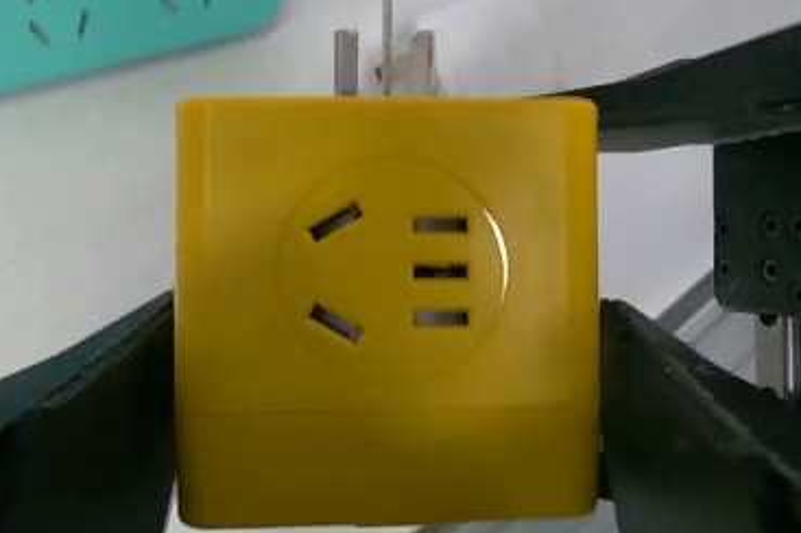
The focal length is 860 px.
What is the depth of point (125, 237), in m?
0.309
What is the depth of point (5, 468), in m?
0.086
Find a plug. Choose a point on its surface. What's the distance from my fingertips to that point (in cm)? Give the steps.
Where the fingertips would meet: at (397, 314), depth ≈ 14.9 cm
Plug: at (387, 256), depth ≈ 11.6 cm
Forward = object depth - fingertip depth = 11.6 - 14.9 = -3.3 cm
Right of the fingertips ≈ 0.0 cm
Down from the fingertips ≈ -1.2 cm
Straight-line distance = sqrt(forward^2 + right^2 + down^2) = sqrt((-3.3)^2 + 0.0^2 + (-1.2)^2) = 3.5 cm
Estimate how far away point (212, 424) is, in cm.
11.4
